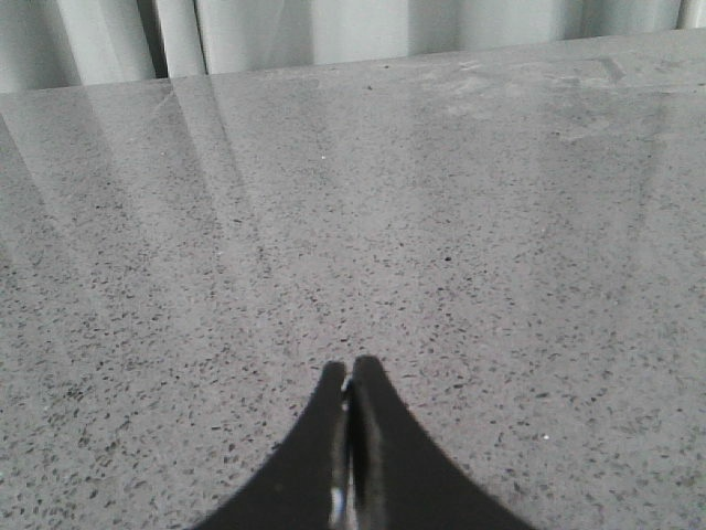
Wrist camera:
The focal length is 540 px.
The surface at [675, 345] nearer to the lens than the surface at [382, 452]? True or false? false
Depth estimate for the surface at [280, 85], please. approx. 55.2 cm
Is the surface at [121, 23] out past 30 cm from the camera? True or false? true
Check whether the distance from the camera to the surface at [77, 402] exceeds 30 cm. True or false? false
Estimate the camera's range to the surface at [23, 21]. approx. 61.6 cm
